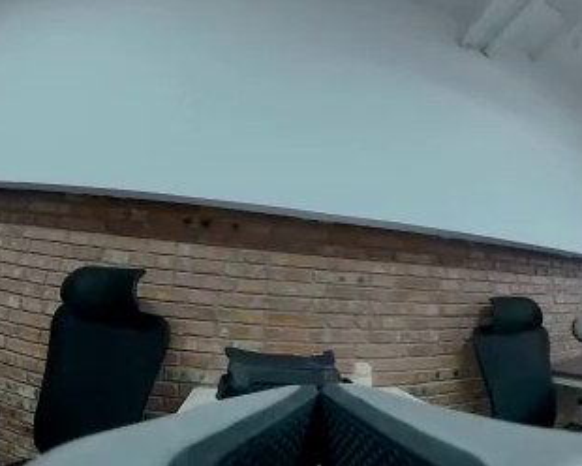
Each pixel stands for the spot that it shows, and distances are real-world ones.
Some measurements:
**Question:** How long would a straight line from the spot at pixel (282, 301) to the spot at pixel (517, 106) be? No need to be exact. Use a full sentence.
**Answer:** Going straight from the spot at pixel (282, 301) to the spot at pixel (517, 106) covers 1895 mm.

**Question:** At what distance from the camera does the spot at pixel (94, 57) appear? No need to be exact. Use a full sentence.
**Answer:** In this image, the depth of the spot at pixel (94, 57) is roughly 1059 mm.

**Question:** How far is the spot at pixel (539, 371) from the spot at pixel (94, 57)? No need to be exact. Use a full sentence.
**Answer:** Taking depth into account, the spot at pixel (539, 371) and the spot at pixel (94, 57) are 2527 mm apart.

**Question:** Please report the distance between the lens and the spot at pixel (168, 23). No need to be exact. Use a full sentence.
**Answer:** In this image, the depth of the spot at pixel (168, 23) is roughly 1153 mm.

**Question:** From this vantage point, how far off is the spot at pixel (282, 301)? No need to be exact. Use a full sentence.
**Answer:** Relative to the camera, the spot at pixel (282, 301) sits at a depth of 1061 mm.

